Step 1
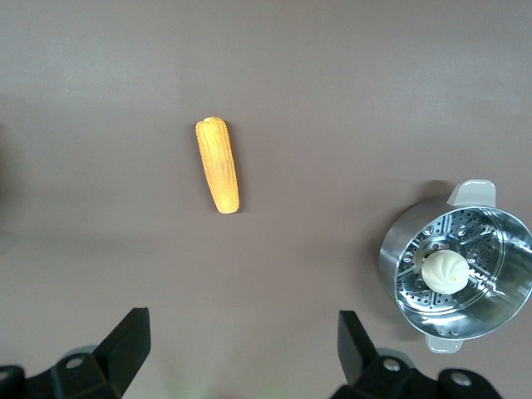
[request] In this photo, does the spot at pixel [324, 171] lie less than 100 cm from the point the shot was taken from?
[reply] Yep.
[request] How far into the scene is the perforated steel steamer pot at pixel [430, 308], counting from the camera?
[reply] ~61 cm.
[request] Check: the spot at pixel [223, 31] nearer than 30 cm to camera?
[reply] Nope.
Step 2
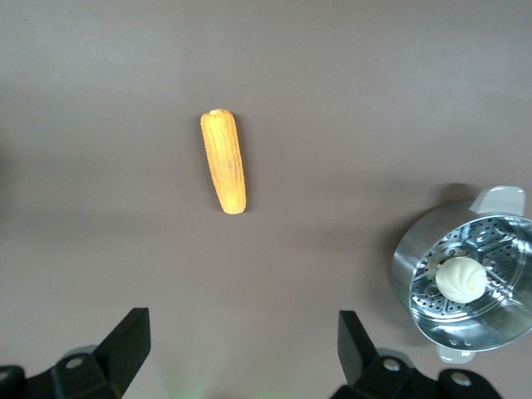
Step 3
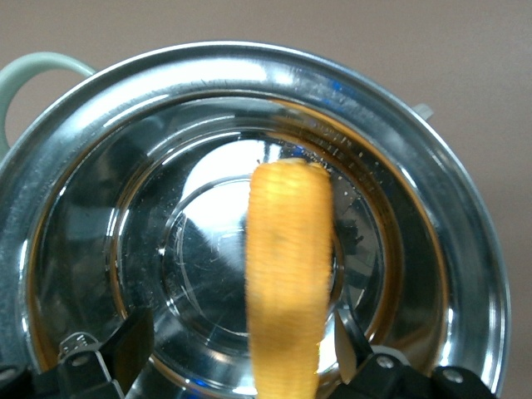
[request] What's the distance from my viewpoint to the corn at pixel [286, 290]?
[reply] ~16 cm.
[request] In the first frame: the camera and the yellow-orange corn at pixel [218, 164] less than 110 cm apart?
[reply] Yep.
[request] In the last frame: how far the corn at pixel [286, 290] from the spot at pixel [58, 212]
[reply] ~12 cm.
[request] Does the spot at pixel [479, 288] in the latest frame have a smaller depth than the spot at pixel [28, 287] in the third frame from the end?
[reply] Yep.
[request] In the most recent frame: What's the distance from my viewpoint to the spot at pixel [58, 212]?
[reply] ~16 cm.
